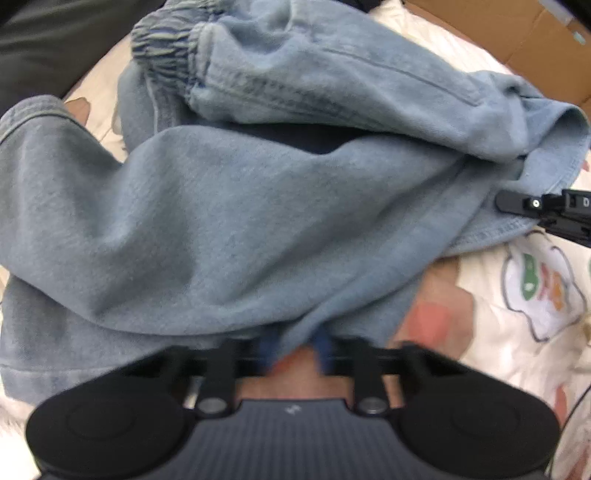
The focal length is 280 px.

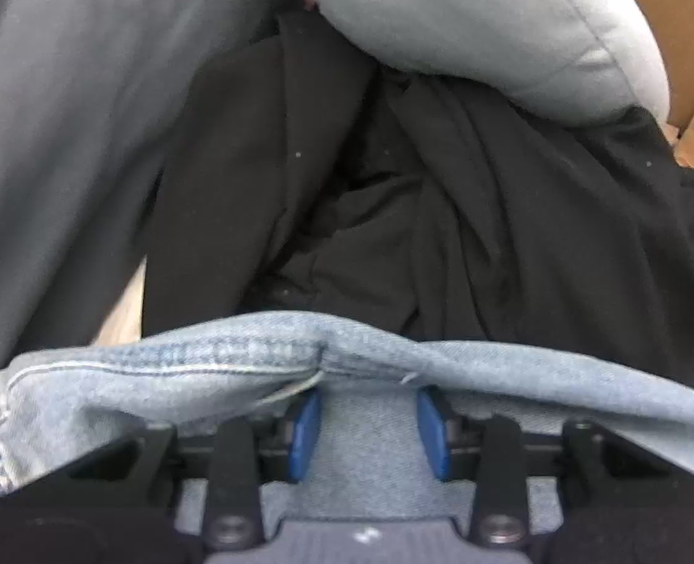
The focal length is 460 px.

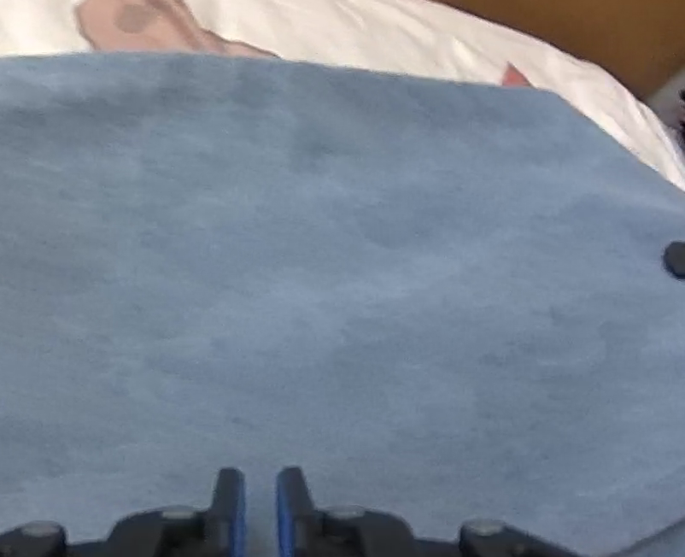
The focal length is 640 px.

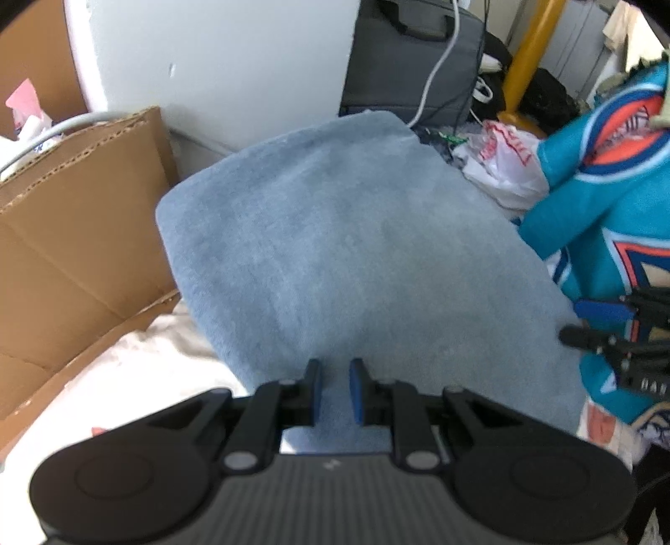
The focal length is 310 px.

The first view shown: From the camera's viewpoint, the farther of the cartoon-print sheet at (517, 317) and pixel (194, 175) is the cartoon-print sheet at (517, 317).
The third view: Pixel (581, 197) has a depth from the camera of 26.7 centimeters.
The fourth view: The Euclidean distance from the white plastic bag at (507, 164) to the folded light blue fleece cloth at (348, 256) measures 35.7 centimeters.
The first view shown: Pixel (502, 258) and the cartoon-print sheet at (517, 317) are 6.6 centimeters apart.
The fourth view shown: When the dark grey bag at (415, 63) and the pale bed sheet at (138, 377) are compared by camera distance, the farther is the dark grey bag.
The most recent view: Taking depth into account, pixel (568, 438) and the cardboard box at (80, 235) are 27.0 centimeters apart.
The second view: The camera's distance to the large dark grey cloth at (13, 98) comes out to 11.3 centimeters.
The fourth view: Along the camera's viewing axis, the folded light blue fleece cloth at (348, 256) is 18.6 centimeters out.
